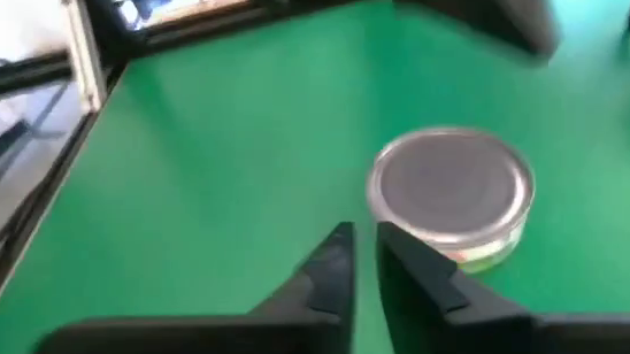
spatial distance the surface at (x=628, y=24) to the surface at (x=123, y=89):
512 millimetres
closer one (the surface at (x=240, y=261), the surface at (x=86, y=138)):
the surface at (x=240, y=261)
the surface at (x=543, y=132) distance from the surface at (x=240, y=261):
213 millimetres
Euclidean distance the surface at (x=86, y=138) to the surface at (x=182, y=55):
163 millimetres
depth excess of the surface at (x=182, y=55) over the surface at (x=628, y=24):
174 millimetres
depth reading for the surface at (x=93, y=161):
342 millimetres
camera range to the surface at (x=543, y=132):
242 millimetres
